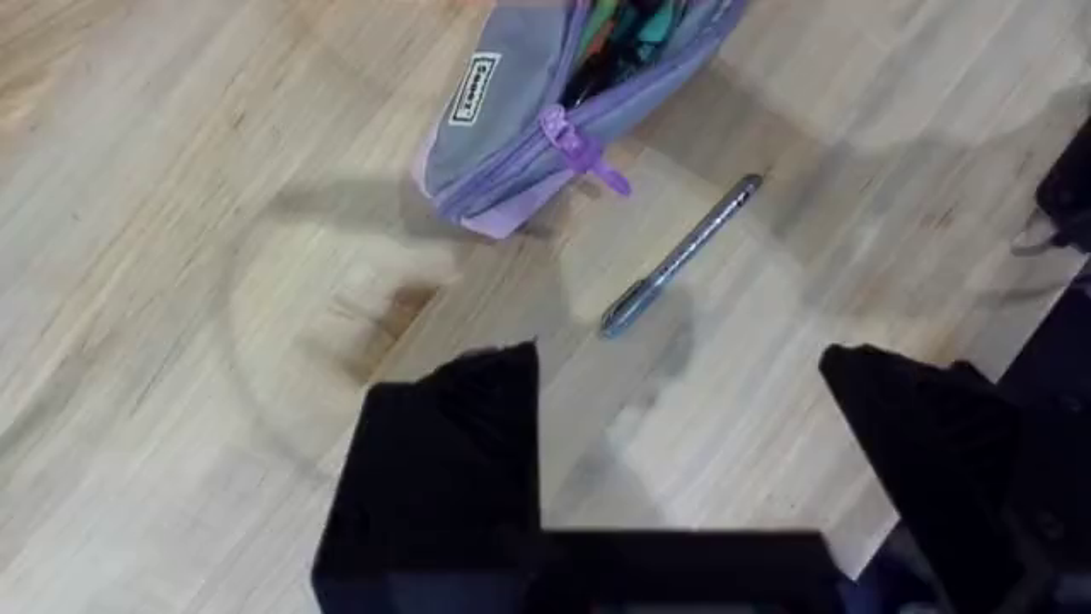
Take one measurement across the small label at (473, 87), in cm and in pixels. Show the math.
Physical size ≈ 4.1 cm
Edge pixels: (459, 126), (487, 52)
Size in the image = √((487 − 459)² + (126 − 52)²) = 79 px
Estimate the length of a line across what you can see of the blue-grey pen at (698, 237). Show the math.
Physical size ≈ 14.5 cm
Edge pixels: (602, 334), (760, 176)
Size in the image = √((760 − 602)² + (334 − 176)²) = 223 px
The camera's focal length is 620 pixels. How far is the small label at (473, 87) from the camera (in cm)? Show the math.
Depth = focal length × physical size / size in the image = 620 × 4.1 / 79 = 32.2 cm
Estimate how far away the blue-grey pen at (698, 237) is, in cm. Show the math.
Depth = focal length × physical size / size in the image = 620 × 14.5 / 223 = 40.3 cm
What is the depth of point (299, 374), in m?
0.367
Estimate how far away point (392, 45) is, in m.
0.362
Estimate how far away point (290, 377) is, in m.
0.366
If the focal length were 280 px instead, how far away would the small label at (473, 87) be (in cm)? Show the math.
Depth = focal length × physical size / size in the image = 280 × 4.1 / 79 = 14.5 cm
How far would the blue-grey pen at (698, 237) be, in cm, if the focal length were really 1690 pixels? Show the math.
Depth = focal length × physical size / size in the image = 1690 × 14.5 / 223 = 109.9 cm
